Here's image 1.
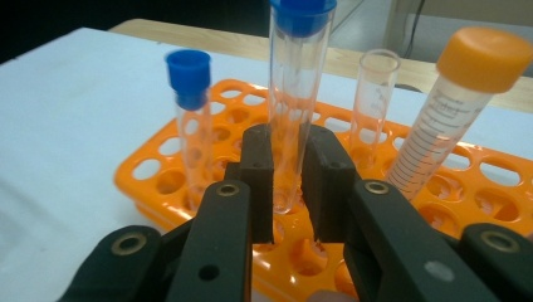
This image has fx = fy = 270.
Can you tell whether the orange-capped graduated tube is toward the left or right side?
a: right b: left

a

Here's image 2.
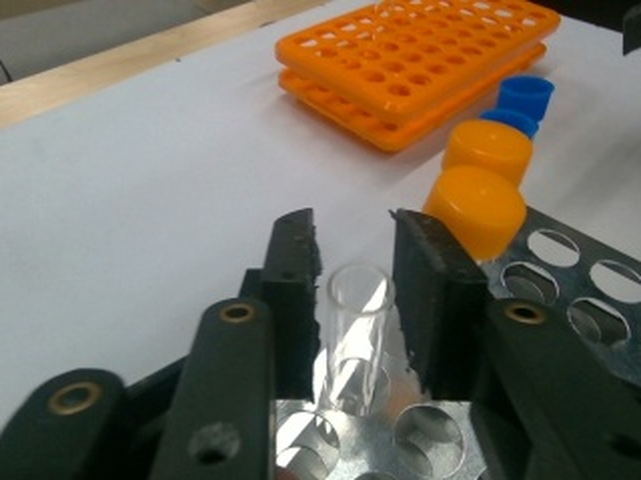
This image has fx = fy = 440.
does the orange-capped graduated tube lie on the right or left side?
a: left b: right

b

